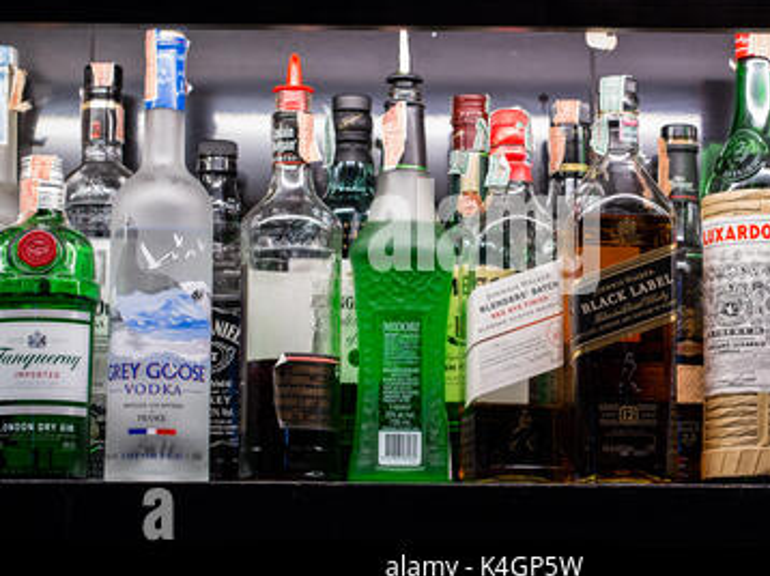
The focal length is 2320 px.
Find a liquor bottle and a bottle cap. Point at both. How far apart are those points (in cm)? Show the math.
Liquor bottle: pixel (162, 295), depth ≈ 169.0 cm
Bottle cap: pixel (164, 69), depth ≈ 173.7 cm
Difference across the image ≈ 16.9 cm
Depth difference = 173.7 − 169.0 = 4.7 cm
Straight-line distance = √(difference across the image² + depth difference²) = √(16.9² + 4.7²) = 17.5 cm
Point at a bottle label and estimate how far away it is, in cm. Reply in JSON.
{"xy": [756, 304], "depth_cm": 170.9}
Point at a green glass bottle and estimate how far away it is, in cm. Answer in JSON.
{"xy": [401, 308], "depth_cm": 175.8}
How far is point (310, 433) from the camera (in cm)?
172.9
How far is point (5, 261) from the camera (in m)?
1.720
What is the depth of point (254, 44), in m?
2.046
